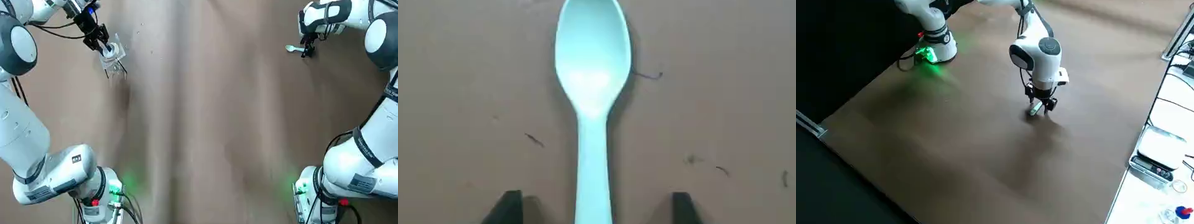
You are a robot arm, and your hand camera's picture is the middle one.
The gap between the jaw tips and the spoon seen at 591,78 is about 0.06 m.
